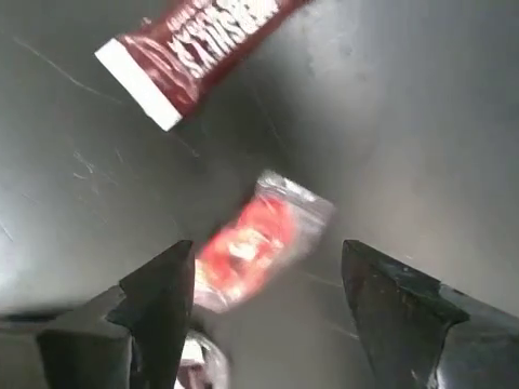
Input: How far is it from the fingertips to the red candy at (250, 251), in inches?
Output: It measures 0.9 in.
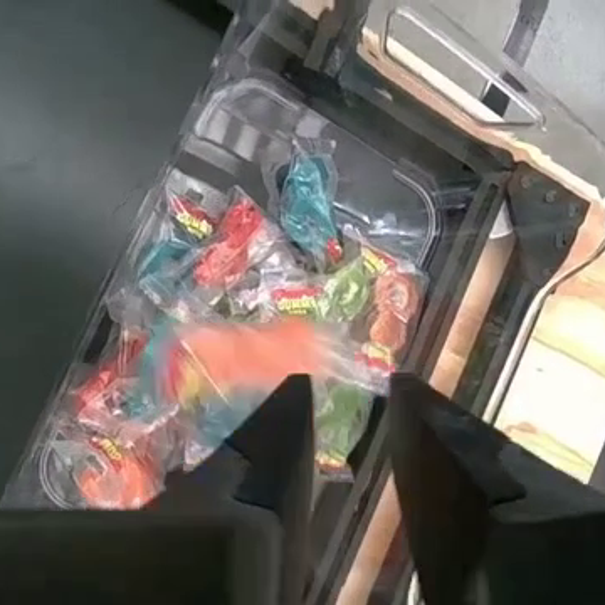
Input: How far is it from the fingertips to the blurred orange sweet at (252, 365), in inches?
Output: It measures 5.6 in.
